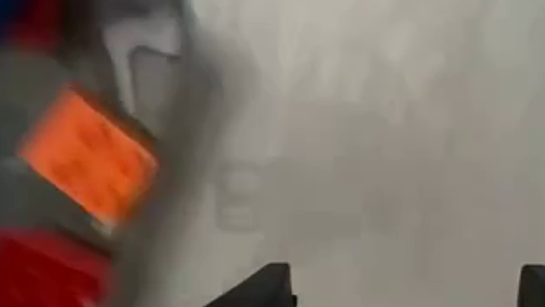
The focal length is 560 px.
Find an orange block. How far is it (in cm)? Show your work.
Pixel: (84, 155)
Edges: (42, 121), (138, 195)
Span in pixels = √((138 - 42)² + (195 - 121)²) = 121 px
Real span ≈ 4.4 cm
Distance from the camera = focal length × real span / span in pixels = 560 × 4.4 / 121 = 20.4 cm
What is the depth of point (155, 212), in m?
0.24
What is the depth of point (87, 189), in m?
0.21
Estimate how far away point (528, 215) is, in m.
0.25
